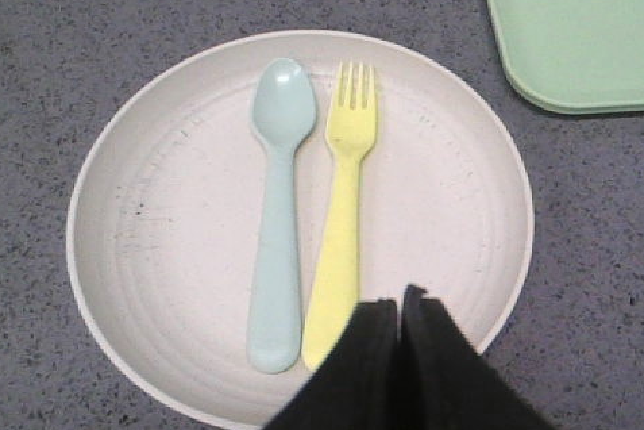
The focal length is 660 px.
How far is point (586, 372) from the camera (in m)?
0.284
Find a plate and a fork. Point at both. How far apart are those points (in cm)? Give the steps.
Plate: at (168, 192), depth ~ 31.6 cm
Fork: at (350, 130), depth ~ 33.8 cm
Gap in the image plane ~ 9.1 cm
Depth gap = 33.8 - 31.6 = 2.2 cm
Distance = sqrt(gap in the image plane**2 + depth gap**2) = sqrt(9.1**2 + 2.2**2) = 9.4 cm
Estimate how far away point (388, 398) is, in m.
0.090
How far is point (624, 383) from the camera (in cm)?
28.2
